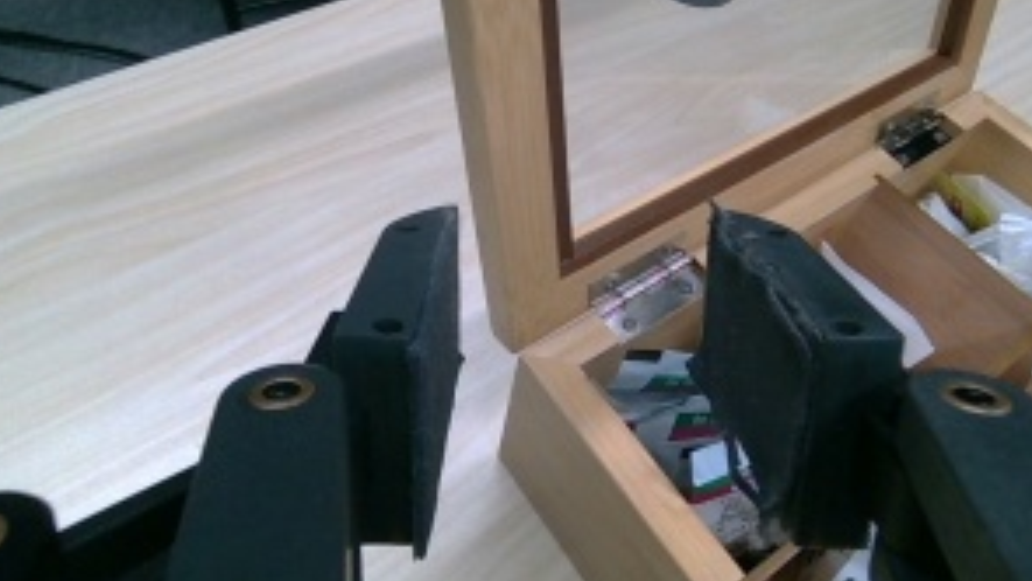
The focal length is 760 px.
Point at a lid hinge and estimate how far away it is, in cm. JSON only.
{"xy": [652, 288], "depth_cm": 22.9}
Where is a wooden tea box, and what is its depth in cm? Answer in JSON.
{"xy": [708, 47], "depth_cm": 21.8}
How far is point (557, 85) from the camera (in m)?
0.178
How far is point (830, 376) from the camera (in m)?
0.076
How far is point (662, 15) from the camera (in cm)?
20.2
